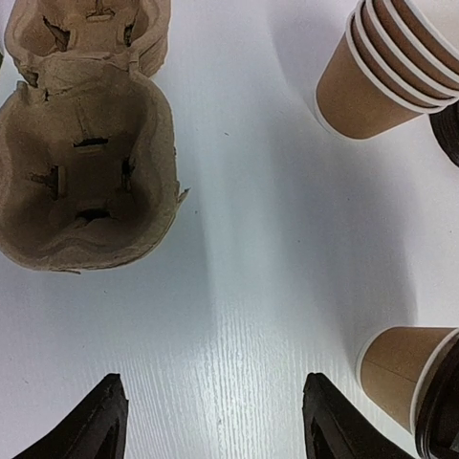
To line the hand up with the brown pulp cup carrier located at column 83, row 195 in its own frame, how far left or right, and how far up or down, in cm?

left: 8.2 centimetres and up: 2.4 centimetres

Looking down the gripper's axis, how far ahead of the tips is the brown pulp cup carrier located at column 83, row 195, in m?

about 0.114 metres

